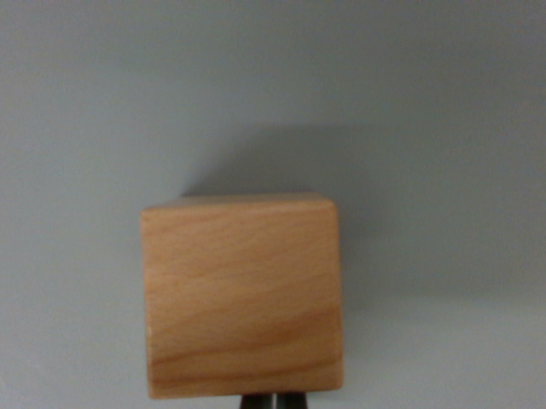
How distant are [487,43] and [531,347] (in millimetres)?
92

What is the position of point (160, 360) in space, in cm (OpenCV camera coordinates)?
(-2.5, 3.2, 11.3)

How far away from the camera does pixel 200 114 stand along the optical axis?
0.151m

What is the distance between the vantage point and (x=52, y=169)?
0.497ft

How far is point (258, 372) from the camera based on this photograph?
11.4 cm

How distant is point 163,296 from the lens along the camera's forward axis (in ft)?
0.368

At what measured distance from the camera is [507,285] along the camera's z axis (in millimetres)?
158

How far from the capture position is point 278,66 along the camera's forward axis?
0.492 ft

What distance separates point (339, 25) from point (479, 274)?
8.4cm

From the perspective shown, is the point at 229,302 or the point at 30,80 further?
the point at 30,80

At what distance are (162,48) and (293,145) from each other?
46 mm

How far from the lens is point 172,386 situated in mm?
113

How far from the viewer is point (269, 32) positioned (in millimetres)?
149

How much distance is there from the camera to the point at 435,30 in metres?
0.150

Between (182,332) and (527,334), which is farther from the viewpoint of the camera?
(527,334)

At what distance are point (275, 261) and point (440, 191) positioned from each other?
0.220ft

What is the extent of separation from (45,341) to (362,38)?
12.8cm

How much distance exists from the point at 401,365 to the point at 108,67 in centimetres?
12.3

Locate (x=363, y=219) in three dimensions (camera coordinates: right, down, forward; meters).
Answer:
(0.026, 0.003, 0.155)

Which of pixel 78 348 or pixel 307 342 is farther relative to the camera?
pixel 78 348

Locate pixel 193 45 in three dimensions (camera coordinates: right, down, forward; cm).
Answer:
(-2.4, -4.7, 14.9)
